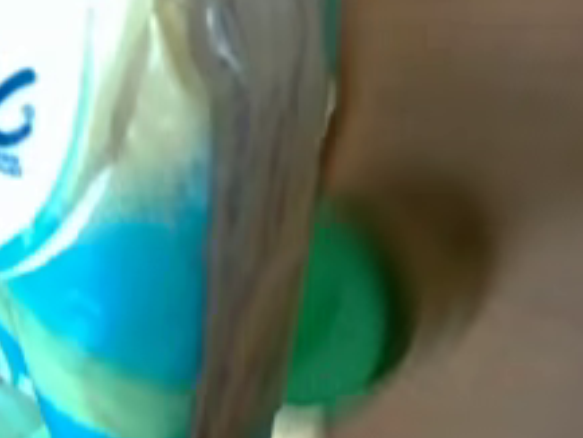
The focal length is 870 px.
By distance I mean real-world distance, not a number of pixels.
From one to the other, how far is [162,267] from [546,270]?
26.1 centimetres

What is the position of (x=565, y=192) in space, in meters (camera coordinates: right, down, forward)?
(0.090, -0.009, 0.309)

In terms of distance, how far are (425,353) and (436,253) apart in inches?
1.46

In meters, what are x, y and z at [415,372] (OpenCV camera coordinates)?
(0.044, 0.057, 0.338)

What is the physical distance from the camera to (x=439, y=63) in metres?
0.325

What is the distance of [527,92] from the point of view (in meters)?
0.312

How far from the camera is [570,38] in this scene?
0.999ft

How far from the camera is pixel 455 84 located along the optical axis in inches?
12.72

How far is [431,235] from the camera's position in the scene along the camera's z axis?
0.331 metres

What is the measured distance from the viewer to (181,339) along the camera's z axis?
0.075 metres

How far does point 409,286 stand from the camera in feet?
1.102

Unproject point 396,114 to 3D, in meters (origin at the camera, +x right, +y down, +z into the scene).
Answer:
(0.038, -0.039, 0.334)

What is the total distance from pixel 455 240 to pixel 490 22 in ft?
0.255

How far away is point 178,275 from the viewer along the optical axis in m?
0.072

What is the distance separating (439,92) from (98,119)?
272mm

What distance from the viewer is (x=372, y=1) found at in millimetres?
335

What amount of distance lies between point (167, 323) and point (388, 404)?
280mm
